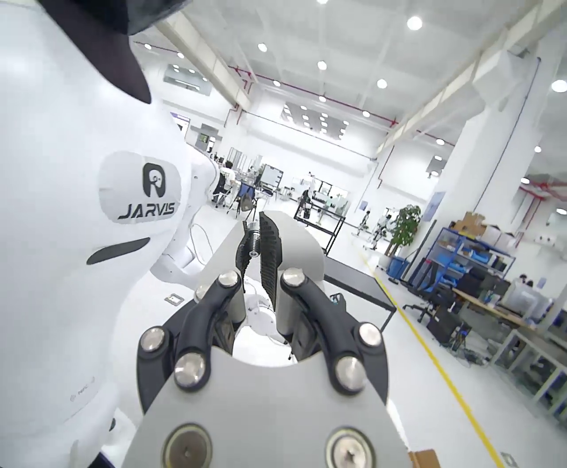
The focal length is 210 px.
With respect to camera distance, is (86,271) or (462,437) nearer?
(86,271)

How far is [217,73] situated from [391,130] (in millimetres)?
6468

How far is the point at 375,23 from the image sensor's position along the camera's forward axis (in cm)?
435.6

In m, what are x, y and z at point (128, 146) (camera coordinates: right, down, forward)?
(-0.123, -0.067, 0.178)

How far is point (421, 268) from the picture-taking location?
487.0cm

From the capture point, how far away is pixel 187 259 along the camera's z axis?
610 millimetres

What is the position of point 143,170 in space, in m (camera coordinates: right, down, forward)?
(-0.118, -0.049, 0.192)

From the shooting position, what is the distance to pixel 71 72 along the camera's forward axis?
144 millimetres

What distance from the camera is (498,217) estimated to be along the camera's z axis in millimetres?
4302

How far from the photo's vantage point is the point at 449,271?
4.270 metres

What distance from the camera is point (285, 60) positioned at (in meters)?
6.515

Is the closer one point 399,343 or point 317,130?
point 399,343

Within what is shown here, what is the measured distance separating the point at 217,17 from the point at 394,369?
8.477 m

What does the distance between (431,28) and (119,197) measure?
6.460m

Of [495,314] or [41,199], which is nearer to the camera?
[41,199]

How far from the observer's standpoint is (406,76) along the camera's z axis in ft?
18.000

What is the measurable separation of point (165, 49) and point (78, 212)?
1028.8 cm

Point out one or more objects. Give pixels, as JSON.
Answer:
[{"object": "small dark threaded bolt", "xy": [254, 240]}]
